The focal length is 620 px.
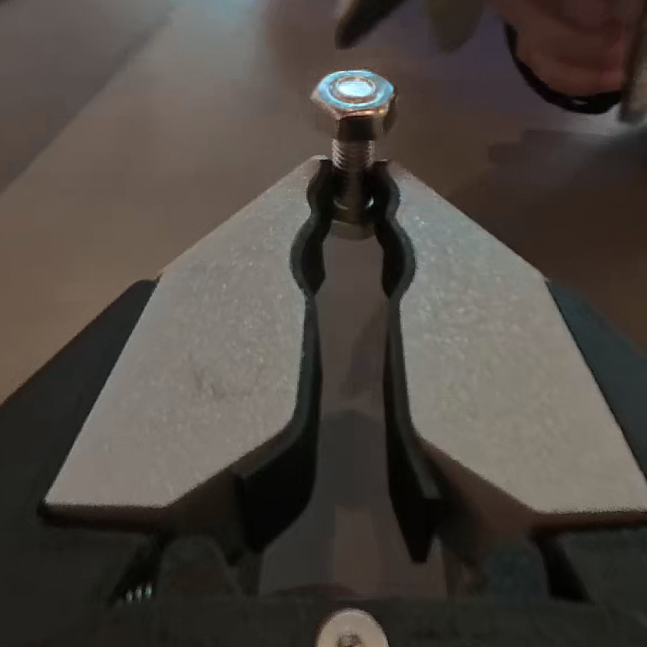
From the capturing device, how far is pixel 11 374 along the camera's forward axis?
0.192 meters

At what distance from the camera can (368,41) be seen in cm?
30.9

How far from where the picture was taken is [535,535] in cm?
6.6

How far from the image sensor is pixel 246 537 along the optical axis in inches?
3.06

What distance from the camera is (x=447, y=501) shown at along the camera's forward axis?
2.86 inches

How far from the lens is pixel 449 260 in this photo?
98mm

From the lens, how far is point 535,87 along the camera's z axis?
25.5cm

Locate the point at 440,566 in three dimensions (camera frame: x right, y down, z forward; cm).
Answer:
(3.3, 6.5, 18.2)

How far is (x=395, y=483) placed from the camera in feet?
0.616

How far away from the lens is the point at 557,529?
66 mm

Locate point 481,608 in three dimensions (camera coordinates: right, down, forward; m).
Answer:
(0.014, 0.024, 0.057)
